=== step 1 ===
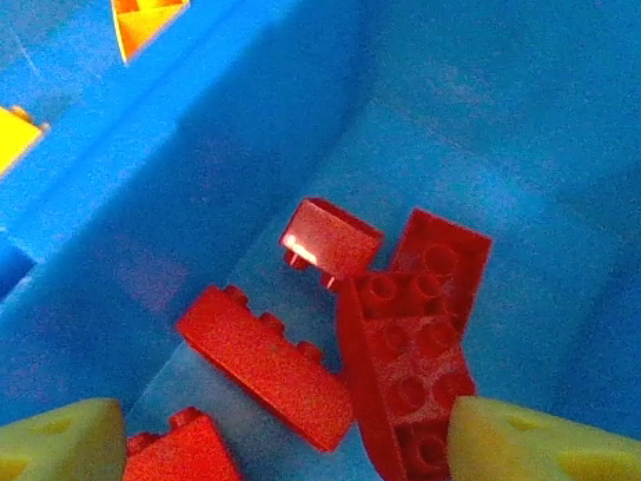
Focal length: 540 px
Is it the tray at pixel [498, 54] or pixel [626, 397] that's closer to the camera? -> Pixel [626, 397]
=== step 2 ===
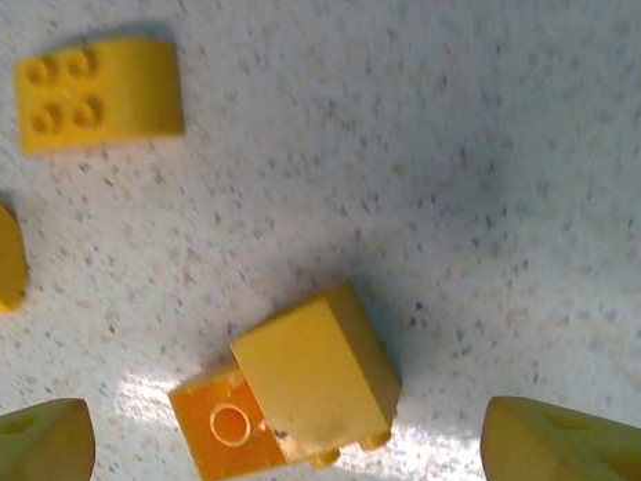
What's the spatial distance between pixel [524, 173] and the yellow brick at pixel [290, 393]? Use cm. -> 9.1 cm
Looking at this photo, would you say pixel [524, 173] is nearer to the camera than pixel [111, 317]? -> Yes
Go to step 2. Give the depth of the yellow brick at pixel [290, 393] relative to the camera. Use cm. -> 14.8 cm
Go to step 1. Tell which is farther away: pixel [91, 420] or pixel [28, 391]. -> Pixel [28, 391]
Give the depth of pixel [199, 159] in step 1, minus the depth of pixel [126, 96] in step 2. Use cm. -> -3.2 cm
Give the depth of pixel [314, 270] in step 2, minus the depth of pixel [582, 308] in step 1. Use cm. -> -4.7 cm
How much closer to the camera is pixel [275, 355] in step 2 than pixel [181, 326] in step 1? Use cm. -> 2.8 cm
